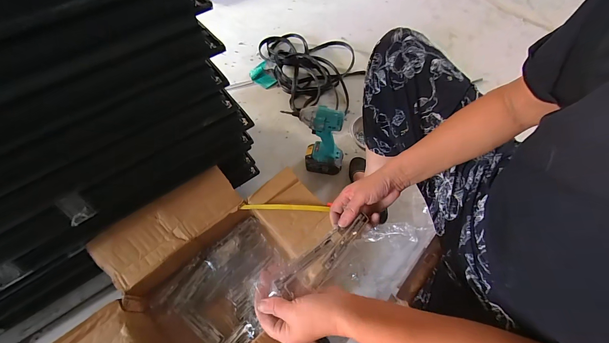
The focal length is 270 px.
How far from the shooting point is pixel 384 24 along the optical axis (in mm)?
1473

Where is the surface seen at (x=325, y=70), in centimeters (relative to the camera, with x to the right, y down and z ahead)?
(9.2, -45.2, 123.1)

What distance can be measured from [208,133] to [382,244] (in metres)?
0.566

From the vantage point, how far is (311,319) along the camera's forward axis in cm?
32.2

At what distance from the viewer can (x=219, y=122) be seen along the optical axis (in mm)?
597

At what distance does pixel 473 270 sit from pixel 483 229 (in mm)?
58

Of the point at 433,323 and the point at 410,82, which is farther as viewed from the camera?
the point at 410,82

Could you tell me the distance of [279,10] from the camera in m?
1.629

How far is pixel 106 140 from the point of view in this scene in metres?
0.484

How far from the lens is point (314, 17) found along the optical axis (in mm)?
1566

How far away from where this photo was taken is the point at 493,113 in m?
0.407

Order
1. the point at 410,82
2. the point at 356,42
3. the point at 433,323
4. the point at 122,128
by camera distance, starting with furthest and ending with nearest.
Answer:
the point at 356,42
the point at 410,82
the point at 122,128
the point at 433,323

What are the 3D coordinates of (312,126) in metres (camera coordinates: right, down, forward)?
(0.024, -0.128, 0.776)

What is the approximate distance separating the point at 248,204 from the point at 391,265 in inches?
17.26

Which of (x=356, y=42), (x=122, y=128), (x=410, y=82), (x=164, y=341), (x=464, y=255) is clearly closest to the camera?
(x=464, y=255)

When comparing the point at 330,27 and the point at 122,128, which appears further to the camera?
the point at 330,27

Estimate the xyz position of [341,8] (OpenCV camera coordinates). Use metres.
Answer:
(0.211, -0.928, 1.558)

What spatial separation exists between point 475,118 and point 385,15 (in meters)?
1.358

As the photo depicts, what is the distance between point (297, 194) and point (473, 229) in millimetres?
448

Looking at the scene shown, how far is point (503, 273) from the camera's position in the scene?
0.333 metres

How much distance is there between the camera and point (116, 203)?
22.43 inches

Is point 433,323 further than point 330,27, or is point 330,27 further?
point 330,27

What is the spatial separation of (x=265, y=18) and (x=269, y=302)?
1.588m
